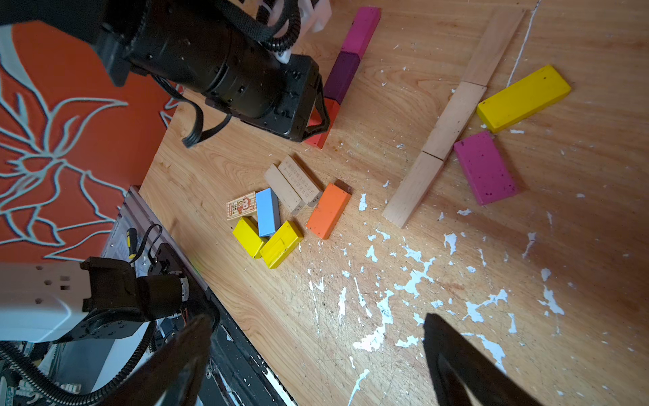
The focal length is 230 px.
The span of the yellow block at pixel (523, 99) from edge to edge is 32 mm.
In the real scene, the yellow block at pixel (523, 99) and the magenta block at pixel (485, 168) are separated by 66 mm, point to point.
